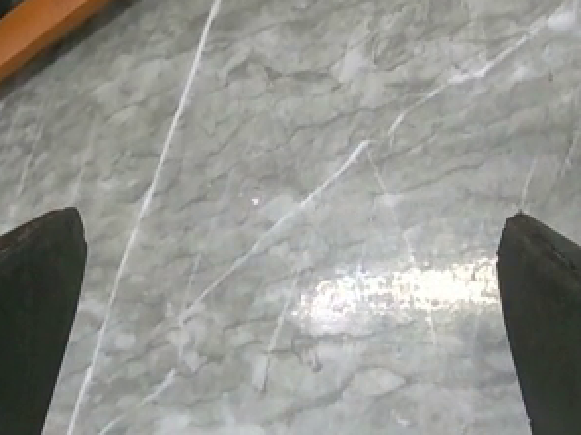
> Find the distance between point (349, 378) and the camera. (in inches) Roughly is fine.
Approx. 10 in.
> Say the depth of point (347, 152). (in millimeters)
Approx. 258 mm.
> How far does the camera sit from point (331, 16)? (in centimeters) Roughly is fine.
Approx. 27 cm.
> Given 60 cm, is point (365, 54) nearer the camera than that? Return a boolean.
True
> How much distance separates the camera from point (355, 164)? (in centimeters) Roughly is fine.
Approx. 26 cm.
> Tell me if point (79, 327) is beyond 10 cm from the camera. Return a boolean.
True
